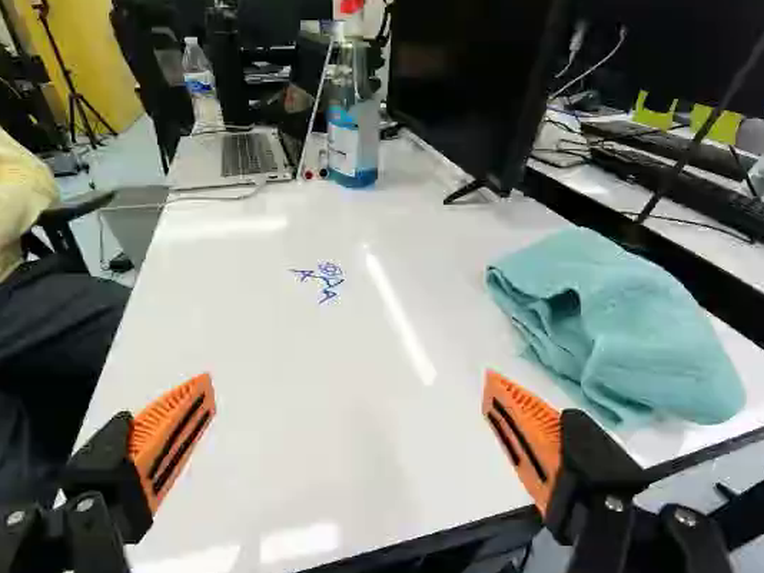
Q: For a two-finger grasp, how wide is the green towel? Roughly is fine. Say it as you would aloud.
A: Eleven centimetres
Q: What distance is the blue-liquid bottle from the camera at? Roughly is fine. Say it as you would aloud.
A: Fifty-three centimetres
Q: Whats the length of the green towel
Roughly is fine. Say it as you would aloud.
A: Twenty-one centimetres
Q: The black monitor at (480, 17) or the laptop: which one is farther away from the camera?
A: The laptop
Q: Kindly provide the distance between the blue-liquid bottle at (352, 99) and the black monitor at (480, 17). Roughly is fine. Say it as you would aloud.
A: Twenty centimetres
